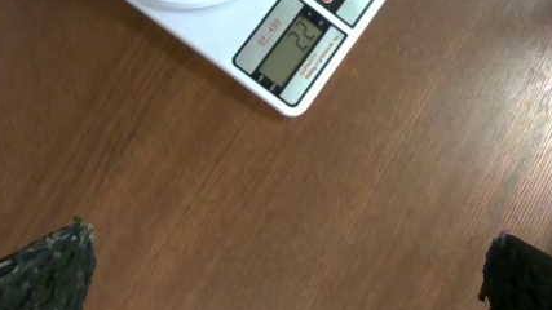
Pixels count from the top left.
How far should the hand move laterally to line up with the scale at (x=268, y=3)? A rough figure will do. Left by 20 mm
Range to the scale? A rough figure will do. 299 mm
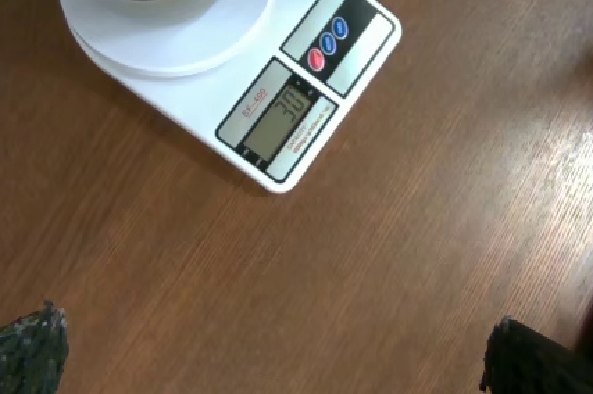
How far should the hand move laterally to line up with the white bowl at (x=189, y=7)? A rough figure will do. Left by 54 mm
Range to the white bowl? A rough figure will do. 258 mm
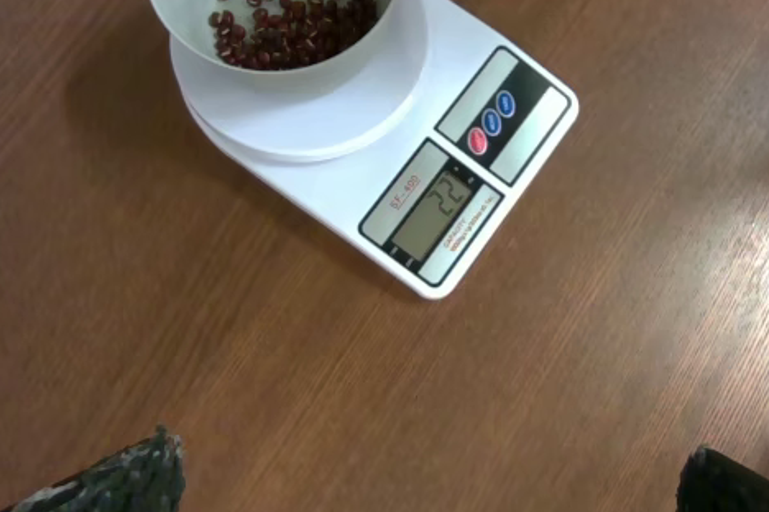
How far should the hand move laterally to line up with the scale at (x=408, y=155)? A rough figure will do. Left by 17 mm
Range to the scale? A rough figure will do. 299 mm
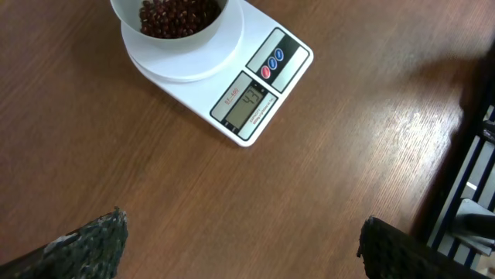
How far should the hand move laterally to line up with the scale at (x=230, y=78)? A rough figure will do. Left by 20 mm
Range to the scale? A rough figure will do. 299 mm
